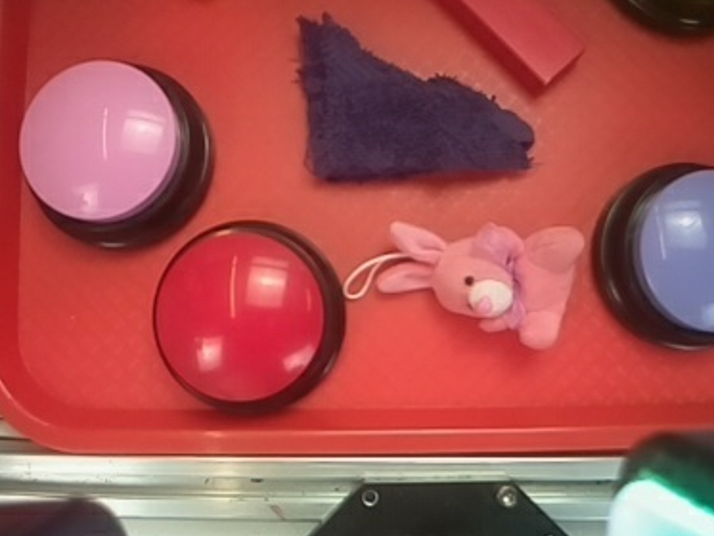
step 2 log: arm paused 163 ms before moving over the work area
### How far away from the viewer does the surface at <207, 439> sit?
roughly 0.28m

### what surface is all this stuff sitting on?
a red plastic tray

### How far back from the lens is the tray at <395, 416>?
roughly 0.29m

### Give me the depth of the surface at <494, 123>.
roughly 0.29m

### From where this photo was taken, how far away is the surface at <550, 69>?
roughly 0.29m

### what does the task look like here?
maybe pressing buttons or picking up objects

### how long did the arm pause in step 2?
163 ms

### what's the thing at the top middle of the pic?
It's a dark purple-blue piece of fuzzy cloth.

